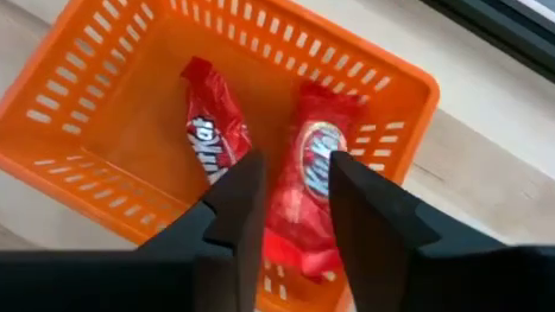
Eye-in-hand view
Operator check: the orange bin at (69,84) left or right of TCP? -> left
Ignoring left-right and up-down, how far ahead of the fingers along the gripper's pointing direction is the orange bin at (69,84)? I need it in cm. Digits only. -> 6.8
